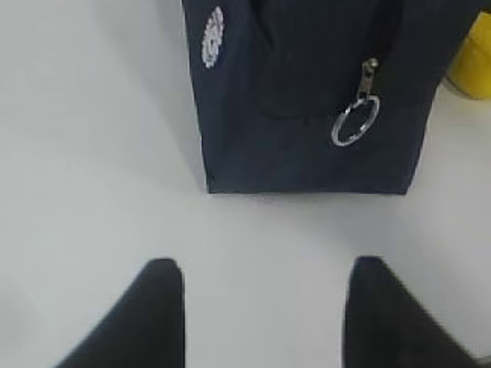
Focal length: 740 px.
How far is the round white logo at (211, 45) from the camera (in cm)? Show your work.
Actual size ≈ 3.4 cm
Edges: (207, 67), (219, 8)
Size in the image = sqrt((219 - 207)^2 + (67 - 8)^2) = 60 px
Distance from the camera = focal length * actual size / size in the image = 740 * 3.4 / 60 = 41.9 cm
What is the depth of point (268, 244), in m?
0.41
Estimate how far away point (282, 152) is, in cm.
37.8
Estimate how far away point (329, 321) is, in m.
0.39
